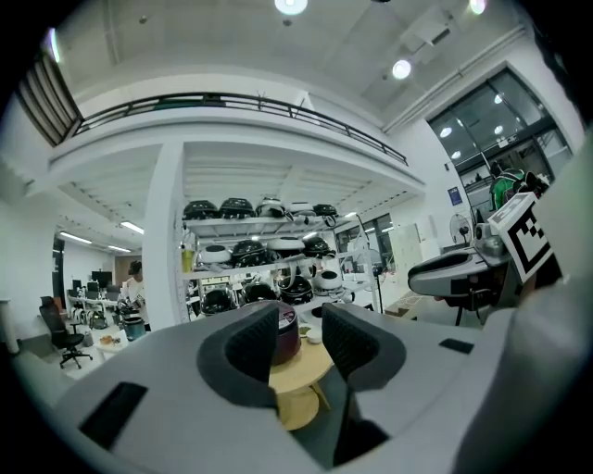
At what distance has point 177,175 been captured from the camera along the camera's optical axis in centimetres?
92.8

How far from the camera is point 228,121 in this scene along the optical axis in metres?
1.137

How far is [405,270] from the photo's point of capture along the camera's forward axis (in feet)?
11.560

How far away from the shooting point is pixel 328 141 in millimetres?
1669

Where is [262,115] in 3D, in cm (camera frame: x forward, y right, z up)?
(124.5, -39.9, 132.4)

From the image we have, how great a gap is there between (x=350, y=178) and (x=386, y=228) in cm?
315.3

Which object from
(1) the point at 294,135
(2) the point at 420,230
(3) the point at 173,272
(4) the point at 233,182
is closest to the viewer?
(3) the point at 173,272

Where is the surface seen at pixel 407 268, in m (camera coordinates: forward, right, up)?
(3.477, 3.190, -1.008)

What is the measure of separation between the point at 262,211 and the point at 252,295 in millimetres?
777

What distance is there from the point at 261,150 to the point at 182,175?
2.739ft

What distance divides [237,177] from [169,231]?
1577 mm

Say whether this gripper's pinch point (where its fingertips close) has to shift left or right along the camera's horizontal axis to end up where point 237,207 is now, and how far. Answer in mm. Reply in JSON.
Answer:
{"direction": "left", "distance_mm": 517}

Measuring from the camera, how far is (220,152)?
48.58 inches

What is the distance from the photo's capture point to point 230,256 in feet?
3.715

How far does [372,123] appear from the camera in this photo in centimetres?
344.1

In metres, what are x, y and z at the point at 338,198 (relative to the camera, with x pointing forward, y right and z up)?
(3.611, 1.063, 0.974)

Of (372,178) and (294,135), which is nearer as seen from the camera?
(294,135)

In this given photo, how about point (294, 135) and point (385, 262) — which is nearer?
point (294, 135)

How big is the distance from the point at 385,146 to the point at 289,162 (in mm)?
2900

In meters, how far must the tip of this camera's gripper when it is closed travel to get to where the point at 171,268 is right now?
1.167

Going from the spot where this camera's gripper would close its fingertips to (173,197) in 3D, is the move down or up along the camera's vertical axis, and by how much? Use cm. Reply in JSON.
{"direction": "up", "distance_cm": 35.2}

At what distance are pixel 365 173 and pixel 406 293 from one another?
128.12 inches

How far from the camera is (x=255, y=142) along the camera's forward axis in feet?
4.097

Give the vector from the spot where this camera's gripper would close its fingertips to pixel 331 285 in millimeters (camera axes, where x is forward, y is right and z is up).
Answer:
(1262, 324, -469)

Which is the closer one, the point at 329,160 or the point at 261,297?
the point at 261,297

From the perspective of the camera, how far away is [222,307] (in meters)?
1.049

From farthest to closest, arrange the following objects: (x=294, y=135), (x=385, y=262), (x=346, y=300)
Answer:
(x=385, y=262) > (x=294, y=135) > (x=346, y=300)
